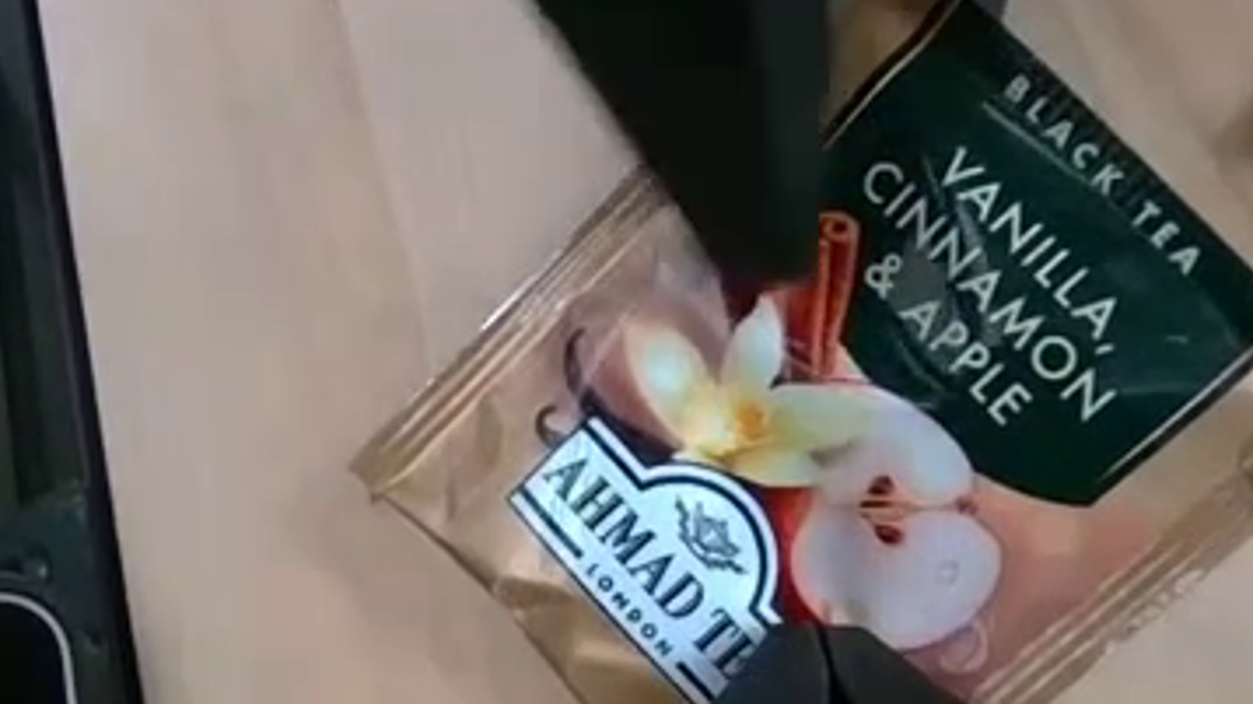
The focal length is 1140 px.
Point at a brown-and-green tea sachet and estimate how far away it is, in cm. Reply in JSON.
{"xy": [988, 369], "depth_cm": 8.9}
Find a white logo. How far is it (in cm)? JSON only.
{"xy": [708, 562], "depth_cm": 9.3}
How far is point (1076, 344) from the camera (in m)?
0.09
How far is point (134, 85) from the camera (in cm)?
12.6
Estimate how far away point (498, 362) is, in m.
0.10
